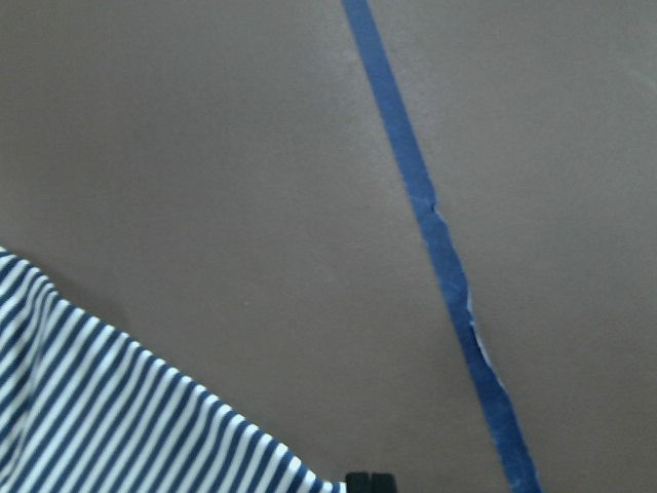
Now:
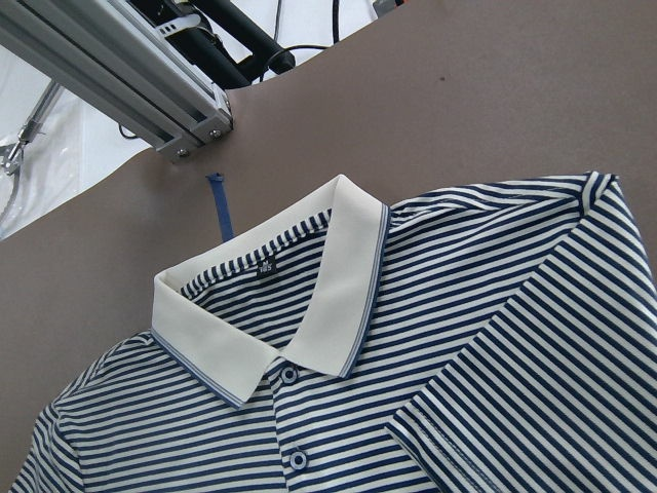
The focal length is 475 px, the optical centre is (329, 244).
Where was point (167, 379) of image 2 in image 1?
out of view
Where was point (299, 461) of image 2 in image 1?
out of view
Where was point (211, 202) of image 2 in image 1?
out of view
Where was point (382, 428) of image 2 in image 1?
out of view
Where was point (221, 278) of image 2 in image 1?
out of view
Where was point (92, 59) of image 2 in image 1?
out of view
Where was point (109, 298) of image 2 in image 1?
out of view
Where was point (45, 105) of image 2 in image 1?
out of view
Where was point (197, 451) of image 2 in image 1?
out of view
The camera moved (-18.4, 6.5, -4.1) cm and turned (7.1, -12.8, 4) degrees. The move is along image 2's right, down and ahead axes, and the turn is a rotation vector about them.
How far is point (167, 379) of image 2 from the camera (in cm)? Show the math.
In image 1: out of view, so can't triangulate
Depth ≈ 33.8 cm
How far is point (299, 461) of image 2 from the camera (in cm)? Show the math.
In image 1: out of view, so can't triangulate
Depth ≈ 27.4 cm
